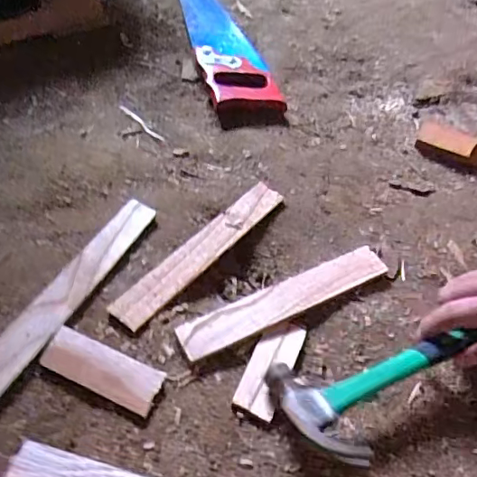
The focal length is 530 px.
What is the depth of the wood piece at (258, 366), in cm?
45.7
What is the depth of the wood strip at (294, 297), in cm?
50.2
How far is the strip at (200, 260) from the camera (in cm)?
52.9
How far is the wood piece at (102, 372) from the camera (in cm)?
44.2
